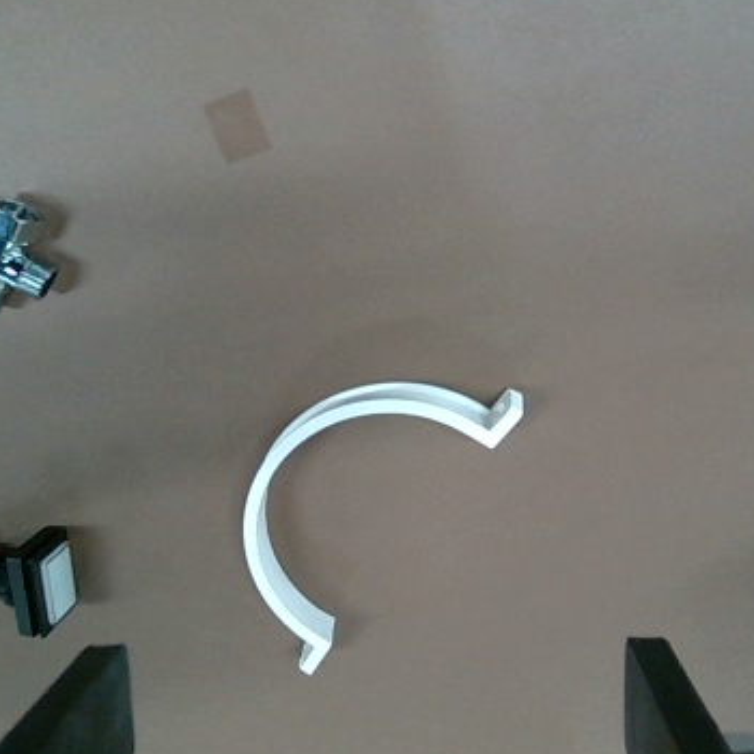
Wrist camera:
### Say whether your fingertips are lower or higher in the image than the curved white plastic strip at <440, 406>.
Lower.

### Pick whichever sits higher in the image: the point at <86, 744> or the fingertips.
The fingertips.

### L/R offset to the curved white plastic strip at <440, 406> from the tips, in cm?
Right by 1.2 cm.

